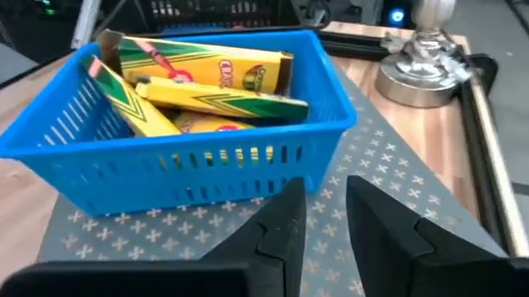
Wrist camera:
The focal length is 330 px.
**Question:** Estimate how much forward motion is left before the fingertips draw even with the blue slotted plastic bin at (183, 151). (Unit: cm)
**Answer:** 3.9

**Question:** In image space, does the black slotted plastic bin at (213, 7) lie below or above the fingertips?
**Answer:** Above.

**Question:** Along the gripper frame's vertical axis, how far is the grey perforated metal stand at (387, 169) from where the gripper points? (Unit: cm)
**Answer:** 3.4 down

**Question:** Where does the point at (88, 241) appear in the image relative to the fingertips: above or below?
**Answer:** Below.

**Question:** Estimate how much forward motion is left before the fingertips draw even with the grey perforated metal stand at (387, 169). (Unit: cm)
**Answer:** 8.9

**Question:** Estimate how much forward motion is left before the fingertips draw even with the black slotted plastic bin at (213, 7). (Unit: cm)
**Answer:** 25.7

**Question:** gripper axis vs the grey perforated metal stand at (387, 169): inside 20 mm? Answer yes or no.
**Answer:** No.

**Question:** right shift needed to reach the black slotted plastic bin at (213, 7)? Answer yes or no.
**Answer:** No.

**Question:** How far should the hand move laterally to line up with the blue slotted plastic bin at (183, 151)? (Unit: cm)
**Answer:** 6.4 left

